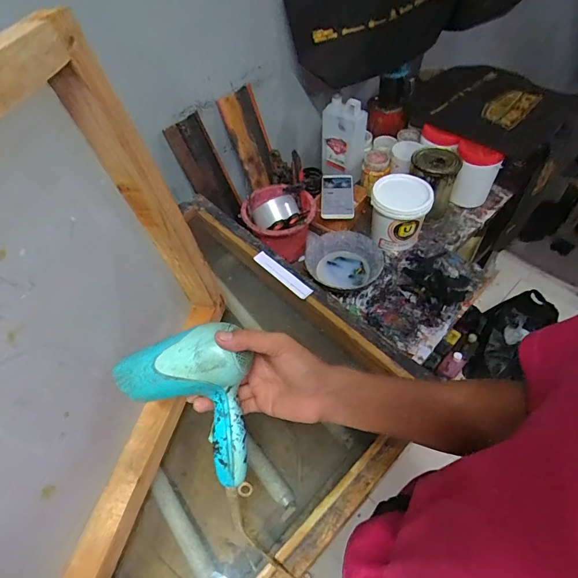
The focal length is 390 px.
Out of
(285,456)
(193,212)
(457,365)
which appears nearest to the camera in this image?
(285,456)

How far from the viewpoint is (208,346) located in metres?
0.383

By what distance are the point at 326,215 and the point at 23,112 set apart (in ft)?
2.154

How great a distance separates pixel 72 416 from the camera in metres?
0.388

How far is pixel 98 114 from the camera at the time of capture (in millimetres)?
348

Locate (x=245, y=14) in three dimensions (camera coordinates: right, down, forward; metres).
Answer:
(-0.091, -0.581, 0.820)

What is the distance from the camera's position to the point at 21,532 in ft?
1.142

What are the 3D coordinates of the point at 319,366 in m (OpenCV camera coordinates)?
(0.031, 0.077, 0.383)

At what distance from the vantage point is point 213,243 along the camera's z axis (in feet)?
2.697

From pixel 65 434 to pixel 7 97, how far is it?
30.0 cm

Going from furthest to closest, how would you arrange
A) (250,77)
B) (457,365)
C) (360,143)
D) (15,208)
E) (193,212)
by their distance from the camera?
(457,365), (360,143), (250,77), (193,212), (15,208)

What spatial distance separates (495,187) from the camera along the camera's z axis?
978 mm

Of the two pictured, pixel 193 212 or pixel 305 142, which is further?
pixel 305 142

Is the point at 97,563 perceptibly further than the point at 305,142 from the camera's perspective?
No

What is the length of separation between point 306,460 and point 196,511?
0.173 metres

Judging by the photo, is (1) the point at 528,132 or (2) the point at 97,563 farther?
(1) the point at 528,132

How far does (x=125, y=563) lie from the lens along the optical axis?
52.1 centimetres

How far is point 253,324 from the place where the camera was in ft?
2.293

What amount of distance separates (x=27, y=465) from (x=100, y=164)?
29.4 centimetres

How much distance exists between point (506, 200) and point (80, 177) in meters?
0.941

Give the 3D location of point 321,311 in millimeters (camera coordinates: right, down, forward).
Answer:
(51, 35, 617)

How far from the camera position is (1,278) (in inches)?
12.22

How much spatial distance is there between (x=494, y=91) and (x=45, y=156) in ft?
3.414
